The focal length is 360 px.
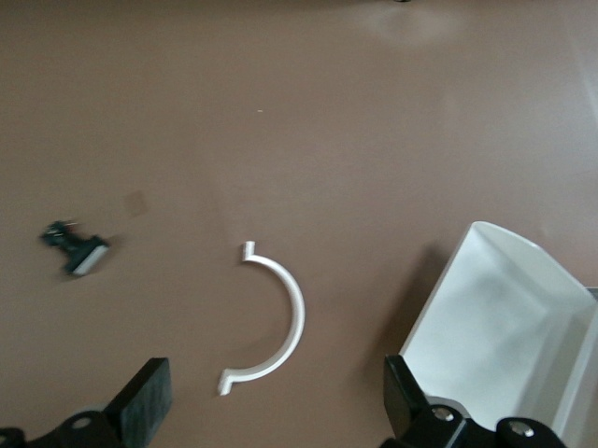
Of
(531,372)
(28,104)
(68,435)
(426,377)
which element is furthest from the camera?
(531,372)

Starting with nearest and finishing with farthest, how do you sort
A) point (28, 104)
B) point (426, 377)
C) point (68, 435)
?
point (68, 435)
point (28, 104)
point (426, 377)

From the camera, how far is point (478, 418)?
0.530 m

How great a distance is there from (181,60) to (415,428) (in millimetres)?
531

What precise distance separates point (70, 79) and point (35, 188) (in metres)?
0.143

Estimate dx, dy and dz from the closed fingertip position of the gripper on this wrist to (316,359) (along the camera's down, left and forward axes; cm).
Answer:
(12.4, -3.1, 34.6)

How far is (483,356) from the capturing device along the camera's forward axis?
54.8 centimetres

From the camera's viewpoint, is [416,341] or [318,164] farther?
[318,164]

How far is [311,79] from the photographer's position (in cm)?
56.5

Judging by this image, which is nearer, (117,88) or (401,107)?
(117,88)

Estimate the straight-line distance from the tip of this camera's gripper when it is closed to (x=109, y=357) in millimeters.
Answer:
351

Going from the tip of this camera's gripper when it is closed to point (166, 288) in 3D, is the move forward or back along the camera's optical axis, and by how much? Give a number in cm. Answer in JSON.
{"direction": "forward", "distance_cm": 29.2}

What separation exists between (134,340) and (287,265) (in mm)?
215

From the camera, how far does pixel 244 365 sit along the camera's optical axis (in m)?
0.475

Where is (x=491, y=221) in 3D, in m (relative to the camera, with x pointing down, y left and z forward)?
(-0.012, -0.344, 0.655)

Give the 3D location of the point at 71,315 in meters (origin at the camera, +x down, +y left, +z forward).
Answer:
(0.102, 0.268, 0.417)

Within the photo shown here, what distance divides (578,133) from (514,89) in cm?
19.2

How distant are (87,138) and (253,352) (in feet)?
1.132

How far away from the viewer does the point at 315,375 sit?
1.663 ft

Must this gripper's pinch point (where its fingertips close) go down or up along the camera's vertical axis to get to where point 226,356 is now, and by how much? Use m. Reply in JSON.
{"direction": "down", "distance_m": 0.104}

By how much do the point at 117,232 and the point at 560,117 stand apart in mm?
870

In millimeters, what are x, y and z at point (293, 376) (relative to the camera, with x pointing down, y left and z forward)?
(204, 11, 496)

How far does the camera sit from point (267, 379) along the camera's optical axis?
484mm

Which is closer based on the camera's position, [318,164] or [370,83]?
[318,164]

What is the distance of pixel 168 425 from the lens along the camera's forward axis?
436 millimetres

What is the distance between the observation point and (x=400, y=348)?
1.831 ft

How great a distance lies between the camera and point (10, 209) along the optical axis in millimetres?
410
